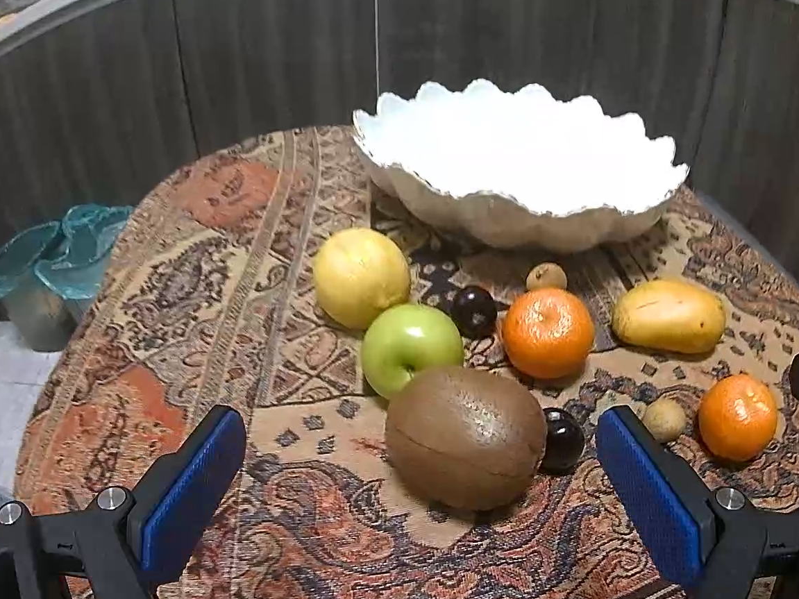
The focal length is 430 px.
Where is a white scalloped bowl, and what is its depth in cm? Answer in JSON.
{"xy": [523, 167], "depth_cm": 40.4}
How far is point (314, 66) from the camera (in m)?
0.729
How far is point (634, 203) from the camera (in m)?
0.328
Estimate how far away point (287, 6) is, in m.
0.643
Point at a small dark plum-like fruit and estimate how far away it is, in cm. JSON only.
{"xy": [562, 427], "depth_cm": 16.5}
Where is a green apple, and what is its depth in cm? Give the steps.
Position in the image: (408, 340)
Edges: (362, 366), (453, 323)
Apparent size = √((453 − 362)² + (366 − 323)²) = 101 px
True size ≈ 4.5 cm
Distance from the camera = focal length × true size ÷ apparent size = 430 × 4.5 ÷ 101 = 19.2 cm
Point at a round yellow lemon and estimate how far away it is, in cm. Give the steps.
Position in the image: (362, 274)
Edges: (318, 302), (398, 248)
Apparent size = √((398 − 318)² + (302 − 248)²) = 97 px
True size ≈ 5.2 cm
Distance from the camera = focal length × true size ÷ apparent size = 430 × 5.2 ÷ 97 = 23.1 cm
